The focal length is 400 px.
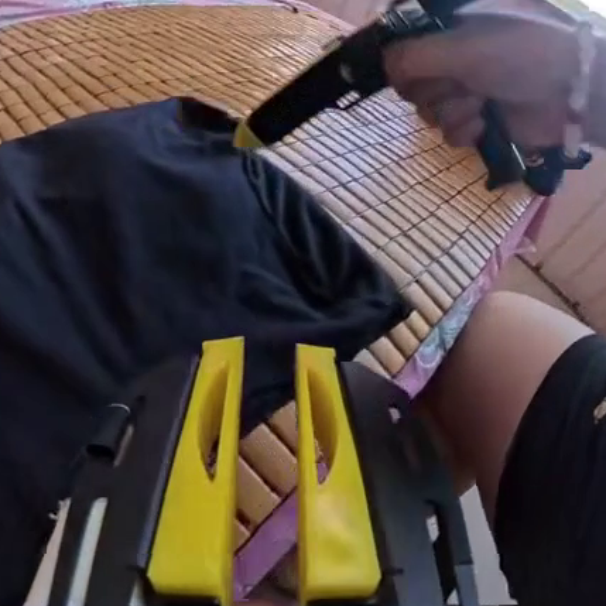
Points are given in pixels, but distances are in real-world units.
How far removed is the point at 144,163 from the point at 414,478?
0.276 meters

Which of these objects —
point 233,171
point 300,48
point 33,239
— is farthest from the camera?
point 300,48

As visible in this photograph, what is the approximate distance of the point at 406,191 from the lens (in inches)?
17.23

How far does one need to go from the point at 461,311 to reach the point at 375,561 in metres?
0.338

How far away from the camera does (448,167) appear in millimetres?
523

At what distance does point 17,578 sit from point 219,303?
19.3 centimetres

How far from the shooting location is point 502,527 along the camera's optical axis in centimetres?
27.2

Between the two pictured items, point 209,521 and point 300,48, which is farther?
point 300,48

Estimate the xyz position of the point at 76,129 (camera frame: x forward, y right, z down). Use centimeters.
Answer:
(26.4, -17.3, -13.9)

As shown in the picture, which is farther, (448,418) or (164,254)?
(448,418)

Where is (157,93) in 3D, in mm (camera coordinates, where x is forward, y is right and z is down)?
(429, -172, -257)

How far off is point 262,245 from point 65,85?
0.360 m

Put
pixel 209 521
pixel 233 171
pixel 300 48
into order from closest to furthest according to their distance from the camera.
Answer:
pixel 209 521 < pixel 233 171 < pixel 300 48

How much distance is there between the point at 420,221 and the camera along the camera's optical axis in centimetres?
40.4

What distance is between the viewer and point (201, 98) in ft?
1.472

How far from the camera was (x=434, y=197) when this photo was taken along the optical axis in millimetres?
451

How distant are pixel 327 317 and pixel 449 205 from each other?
0.275m

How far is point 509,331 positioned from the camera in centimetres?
34.8

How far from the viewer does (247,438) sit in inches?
8.36

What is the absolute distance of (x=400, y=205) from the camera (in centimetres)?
41.0

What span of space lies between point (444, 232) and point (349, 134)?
0.185m

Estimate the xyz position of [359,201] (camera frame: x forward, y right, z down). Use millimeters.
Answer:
(395, 57, -103)

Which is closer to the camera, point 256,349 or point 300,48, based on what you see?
point 256,349
